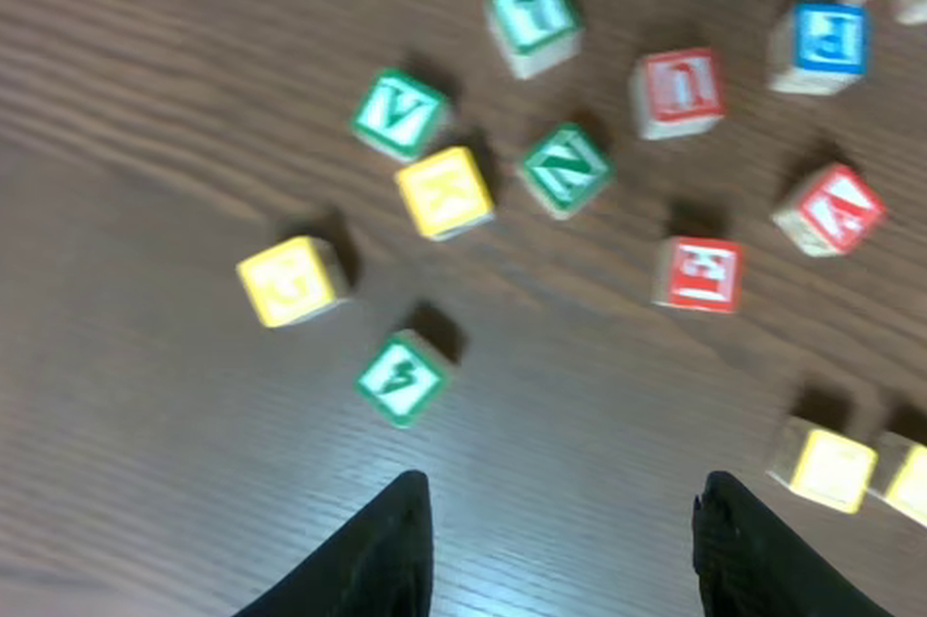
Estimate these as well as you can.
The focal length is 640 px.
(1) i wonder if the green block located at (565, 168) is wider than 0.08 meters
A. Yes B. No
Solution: B. No
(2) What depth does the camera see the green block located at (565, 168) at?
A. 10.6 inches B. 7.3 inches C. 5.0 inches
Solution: A. 10.6 inches
